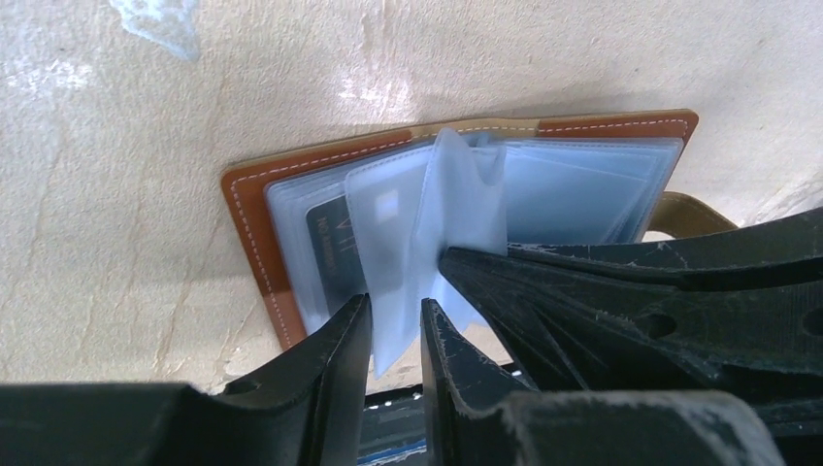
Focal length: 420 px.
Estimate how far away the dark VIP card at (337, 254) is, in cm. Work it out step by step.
Physical span ≈ 1.4 cm
Edge pixels: (315, 259), (356, 250)
Span in the image = sqrt((356 - 315)^2 + (259 - 250)^2) = 42 px
Depth = focal length * physical span / span in the image = 420 * 1.4 / 42 = 14.0 cm
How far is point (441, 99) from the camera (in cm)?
12.9
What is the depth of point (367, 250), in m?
0.148
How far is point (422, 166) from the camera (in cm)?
14.0
